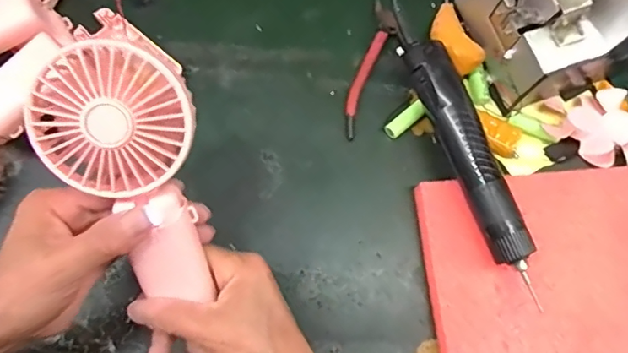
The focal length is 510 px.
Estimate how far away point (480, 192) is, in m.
0.415
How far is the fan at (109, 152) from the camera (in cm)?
31.5
